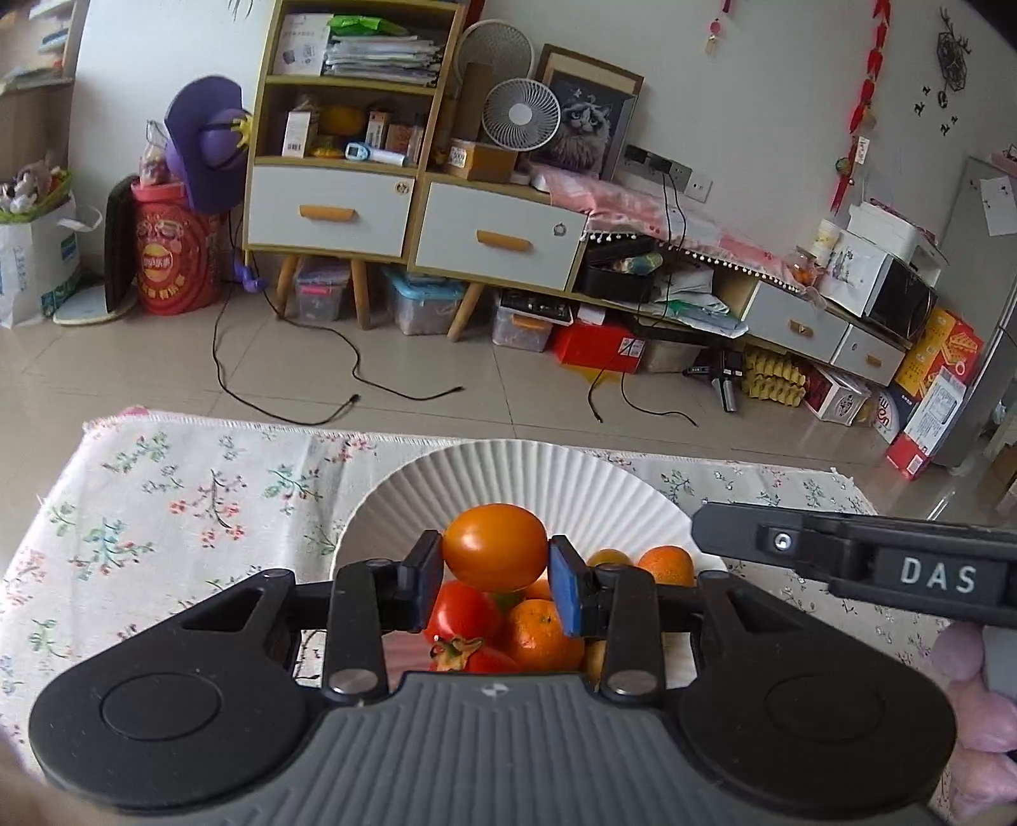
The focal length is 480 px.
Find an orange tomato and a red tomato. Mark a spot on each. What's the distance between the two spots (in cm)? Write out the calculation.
Orange tomato: pixel (492, 546), depth ≈ 14.2 cm
Red tomato: pixel (461, 655), depth ≈ 15.4 cm
Gap across the image ≈ 4.5 cm
Depth gap = 15.4 − 14.2 = 1.2 cm
Total distance = √(gap across the image² + depth gap²) = √(4.5² + 1.2²) = 4.7 cm
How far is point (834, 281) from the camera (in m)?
1.26
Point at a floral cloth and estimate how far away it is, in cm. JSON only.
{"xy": [164, 509], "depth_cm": 22.9}
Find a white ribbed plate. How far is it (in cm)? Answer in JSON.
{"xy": [584, 497], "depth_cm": 27.9}
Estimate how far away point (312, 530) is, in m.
0.25
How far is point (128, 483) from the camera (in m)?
0.23
